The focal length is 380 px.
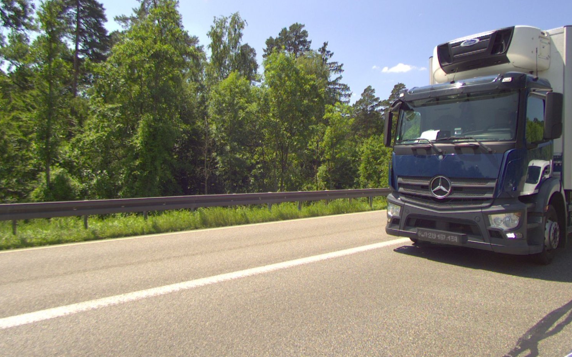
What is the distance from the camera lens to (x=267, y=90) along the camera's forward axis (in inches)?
988

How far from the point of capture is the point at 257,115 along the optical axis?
2571 centimetres

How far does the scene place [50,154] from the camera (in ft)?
54.9

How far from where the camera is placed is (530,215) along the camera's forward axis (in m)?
6.06

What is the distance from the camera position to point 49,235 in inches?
301

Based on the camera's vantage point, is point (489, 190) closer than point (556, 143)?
Yes

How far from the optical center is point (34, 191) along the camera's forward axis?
16.4 meters

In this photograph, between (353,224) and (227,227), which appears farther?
(353,224)

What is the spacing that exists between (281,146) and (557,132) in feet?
74.9

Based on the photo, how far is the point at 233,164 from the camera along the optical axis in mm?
25507

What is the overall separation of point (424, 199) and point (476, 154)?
43.5 inches

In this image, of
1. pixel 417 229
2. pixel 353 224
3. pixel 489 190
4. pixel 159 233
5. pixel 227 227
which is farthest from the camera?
pixel 353 224

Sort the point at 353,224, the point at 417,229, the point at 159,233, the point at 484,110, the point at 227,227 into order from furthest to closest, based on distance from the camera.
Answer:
the point at 353,224, the point at 227,227, the point at 159,233, the point at 484,110, the point at 417,229

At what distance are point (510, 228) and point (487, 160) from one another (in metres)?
1.00

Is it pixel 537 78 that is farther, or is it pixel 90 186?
pixel 90 186

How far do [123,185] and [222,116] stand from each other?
856cm

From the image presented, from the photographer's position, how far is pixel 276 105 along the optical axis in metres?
23.8

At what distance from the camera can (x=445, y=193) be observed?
21.0ft

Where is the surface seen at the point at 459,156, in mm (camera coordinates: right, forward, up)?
(2754, 6213, 340)

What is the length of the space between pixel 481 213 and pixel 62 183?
17010 mm

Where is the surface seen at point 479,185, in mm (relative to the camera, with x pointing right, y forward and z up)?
(2940, 6001, -98)

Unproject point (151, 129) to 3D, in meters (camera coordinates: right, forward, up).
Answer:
(-6.79, 18.91, 2.38)

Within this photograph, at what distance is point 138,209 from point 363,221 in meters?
6.12
